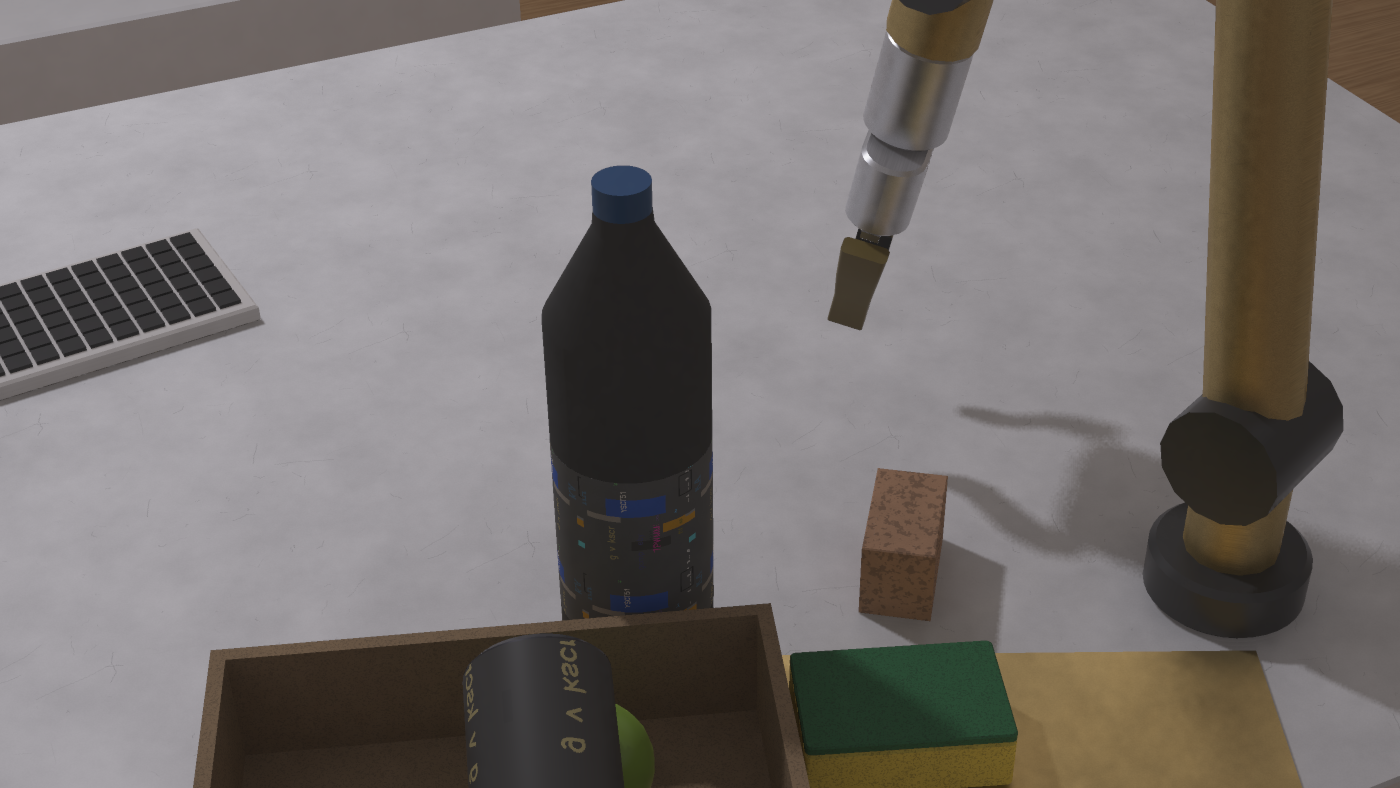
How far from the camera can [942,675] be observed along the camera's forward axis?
3.500ft

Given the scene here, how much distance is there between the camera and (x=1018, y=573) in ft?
3.93

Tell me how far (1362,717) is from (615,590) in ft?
1.39

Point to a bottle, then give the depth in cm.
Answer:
[630,414], 99.4 cm

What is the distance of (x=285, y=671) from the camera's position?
104.1 centimetres

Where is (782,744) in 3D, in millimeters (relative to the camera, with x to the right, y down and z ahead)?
(42, 176, 984)

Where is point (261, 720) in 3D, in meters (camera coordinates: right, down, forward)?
(-0.238, 0.177, 1.060)

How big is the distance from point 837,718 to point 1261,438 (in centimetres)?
27.7

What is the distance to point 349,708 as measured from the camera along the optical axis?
106.2 centimetres

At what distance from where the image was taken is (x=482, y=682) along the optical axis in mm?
942

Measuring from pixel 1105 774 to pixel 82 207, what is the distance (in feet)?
3.09

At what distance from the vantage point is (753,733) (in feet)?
3.55

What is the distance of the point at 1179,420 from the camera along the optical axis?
1.09m

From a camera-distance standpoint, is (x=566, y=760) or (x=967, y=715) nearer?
(x=566, y=760)

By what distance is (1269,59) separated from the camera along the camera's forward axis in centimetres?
97.0

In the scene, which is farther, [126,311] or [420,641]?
[126,311]

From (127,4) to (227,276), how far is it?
36.39 inches

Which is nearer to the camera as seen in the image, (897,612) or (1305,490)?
(897,612)
